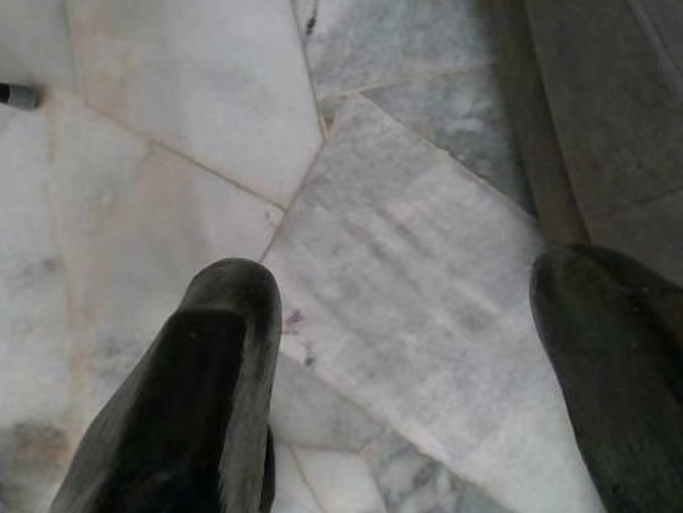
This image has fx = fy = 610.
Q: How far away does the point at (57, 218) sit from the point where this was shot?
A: 64.4 cm
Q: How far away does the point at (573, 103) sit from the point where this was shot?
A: 43.8 cm
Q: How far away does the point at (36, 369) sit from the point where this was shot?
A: 62.5 cm
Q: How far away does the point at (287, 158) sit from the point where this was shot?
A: 67.6 cm
